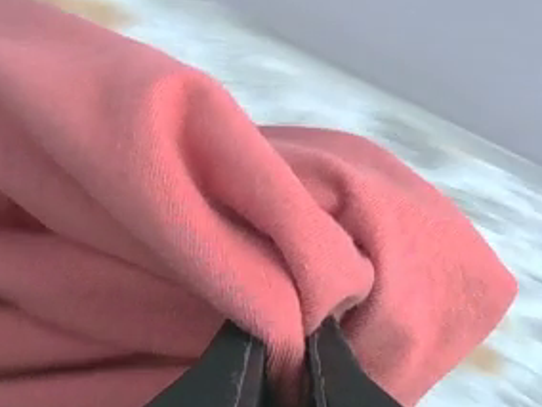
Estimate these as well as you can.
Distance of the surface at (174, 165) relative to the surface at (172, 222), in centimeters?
roughly 1.0 centimeters
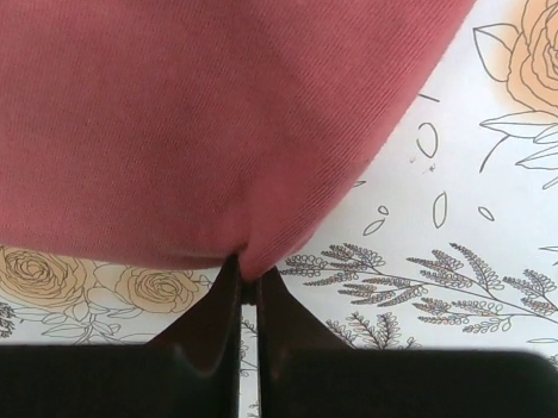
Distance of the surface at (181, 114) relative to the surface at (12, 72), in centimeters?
roughly 4.0 centimeters
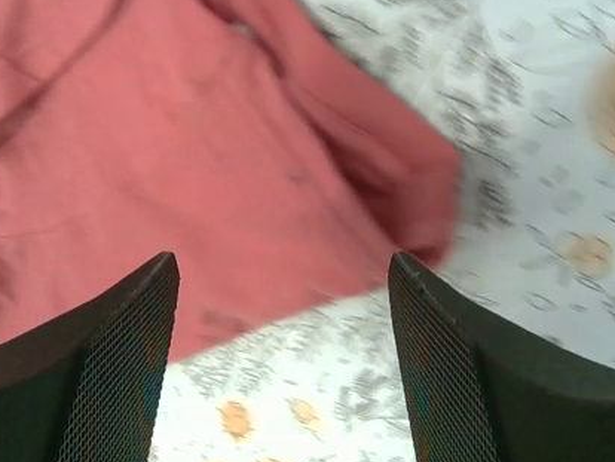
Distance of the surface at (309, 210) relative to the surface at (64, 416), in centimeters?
roughly 16.0 centimeters
